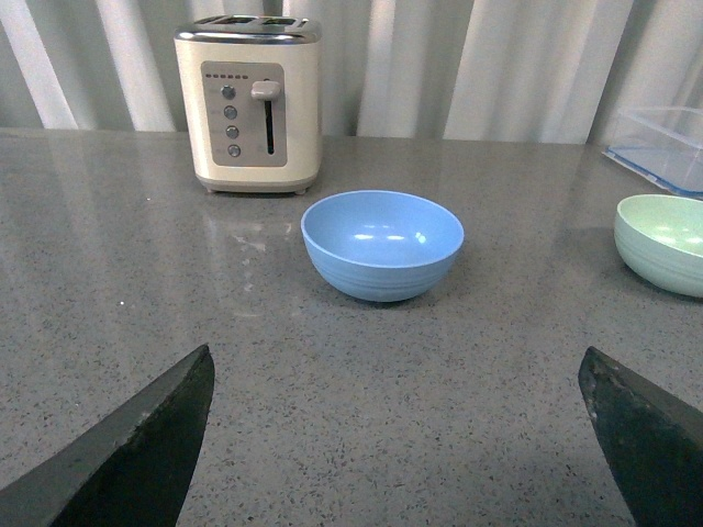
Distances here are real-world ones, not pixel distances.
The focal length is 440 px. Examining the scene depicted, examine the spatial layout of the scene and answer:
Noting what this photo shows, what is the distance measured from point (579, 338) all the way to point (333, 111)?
56.4 centimetres

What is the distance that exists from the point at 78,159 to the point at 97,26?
0.226m

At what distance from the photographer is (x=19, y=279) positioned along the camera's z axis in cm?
37.3

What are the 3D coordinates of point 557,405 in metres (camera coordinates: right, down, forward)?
(0.130, 0.086, 0.275)

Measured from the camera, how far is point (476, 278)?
398 mm

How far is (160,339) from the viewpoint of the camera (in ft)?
1.030

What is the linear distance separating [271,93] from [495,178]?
34.3 cm

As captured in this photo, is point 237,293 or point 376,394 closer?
point 376,394

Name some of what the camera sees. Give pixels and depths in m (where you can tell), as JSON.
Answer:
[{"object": "green bowl", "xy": [661, 240]}, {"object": "blue bowl", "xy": [383, 243], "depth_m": 0.423}]

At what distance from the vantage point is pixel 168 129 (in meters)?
0.754

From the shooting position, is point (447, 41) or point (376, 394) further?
point (447, 41)

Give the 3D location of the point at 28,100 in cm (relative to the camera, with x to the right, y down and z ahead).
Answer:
(-54.4, -28.6, 73.1)

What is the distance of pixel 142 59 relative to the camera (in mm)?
686

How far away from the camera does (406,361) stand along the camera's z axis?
0.303 meters

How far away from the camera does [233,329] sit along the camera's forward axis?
326mm

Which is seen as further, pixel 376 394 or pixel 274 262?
pixel 274 262

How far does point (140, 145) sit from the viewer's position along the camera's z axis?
2.273 ft

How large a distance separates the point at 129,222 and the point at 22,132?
460 millimetres
